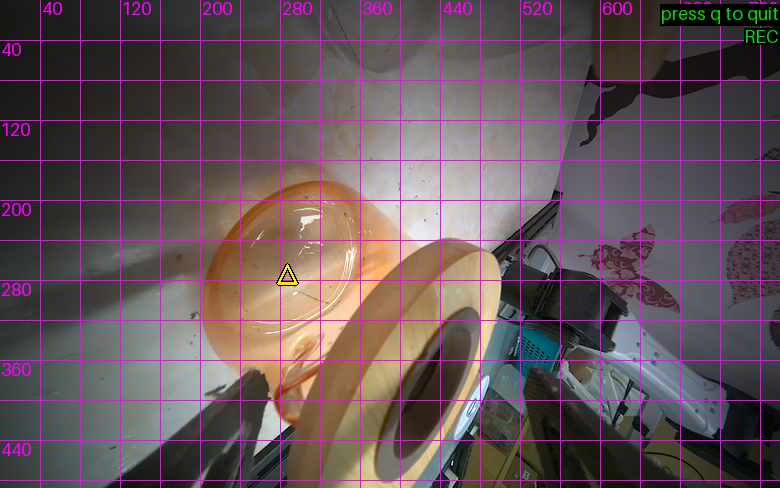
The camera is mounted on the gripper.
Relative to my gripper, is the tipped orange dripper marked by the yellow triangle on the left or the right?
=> The lateral correction needed for the tipped orange dripper marked by the yellow triangle is to the left.
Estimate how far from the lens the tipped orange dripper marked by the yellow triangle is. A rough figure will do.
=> From the lens, the tipped orange dripper marked by the yellow triangle is about 15 cm away.
